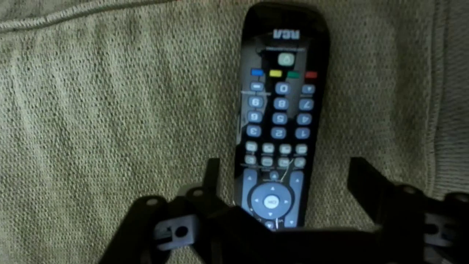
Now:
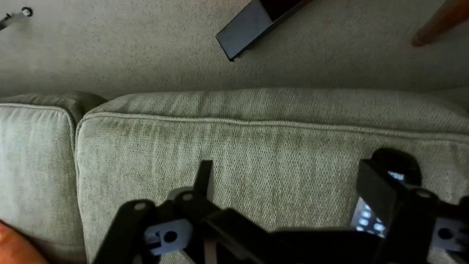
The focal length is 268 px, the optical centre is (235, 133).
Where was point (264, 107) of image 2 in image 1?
out of view
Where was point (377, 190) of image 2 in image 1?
on the gripper
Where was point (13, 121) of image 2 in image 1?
out of view
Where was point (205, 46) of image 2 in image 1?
out of view
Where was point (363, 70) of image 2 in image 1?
out of view
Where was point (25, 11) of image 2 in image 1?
out of view
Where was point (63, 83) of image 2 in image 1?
out of view
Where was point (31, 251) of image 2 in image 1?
out of view
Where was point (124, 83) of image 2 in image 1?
out of view
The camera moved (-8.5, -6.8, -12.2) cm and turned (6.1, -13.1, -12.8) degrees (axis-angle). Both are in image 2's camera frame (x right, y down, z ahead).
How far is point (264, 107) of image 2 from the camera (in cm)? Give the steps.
Same point in image 1: out of view, so can't triangulate
Depth ≈ 35.1 cm
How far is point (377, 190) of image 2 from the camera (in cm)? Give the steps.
Same point in image 1: it moves with the camera, so can't triangulate
Depth ≈ 13.6 cm
